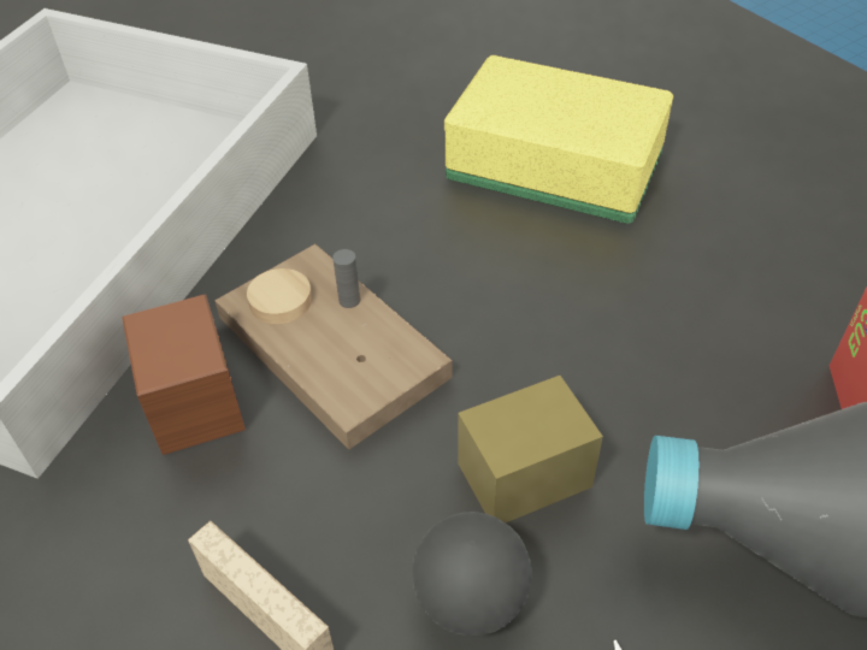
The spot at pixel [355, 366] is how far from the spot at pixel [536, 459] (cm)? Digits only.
9

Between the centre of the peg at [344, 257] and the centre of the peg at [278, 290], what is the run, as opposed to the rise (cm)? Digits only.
3

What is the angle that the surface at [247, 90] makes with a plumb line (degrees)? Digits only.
0

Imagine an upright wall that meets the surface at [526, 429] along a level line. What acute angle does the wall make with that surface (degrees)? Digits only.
90

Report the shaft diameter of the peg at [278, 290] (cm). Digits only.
3

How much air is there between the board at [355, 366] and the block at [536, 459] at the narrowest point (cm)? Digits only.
3

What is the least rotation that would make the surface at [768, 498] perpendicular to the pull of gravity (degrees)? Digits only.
45

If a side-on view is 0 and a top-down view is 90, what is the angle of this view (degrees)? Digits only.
48

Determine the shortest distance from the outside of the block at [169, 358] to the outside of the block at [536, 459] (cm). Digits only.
9

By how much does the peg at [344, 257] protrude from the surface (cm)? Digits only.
3

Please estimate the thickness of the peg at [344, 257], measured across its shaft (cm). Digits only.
1

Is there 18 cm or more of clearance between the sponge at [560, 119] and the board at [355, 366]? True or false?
false

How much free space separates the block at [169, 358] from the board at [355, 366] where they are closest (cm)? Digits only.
1

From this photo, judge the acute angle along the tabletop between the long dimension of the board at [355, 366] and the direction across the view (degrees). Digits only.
49

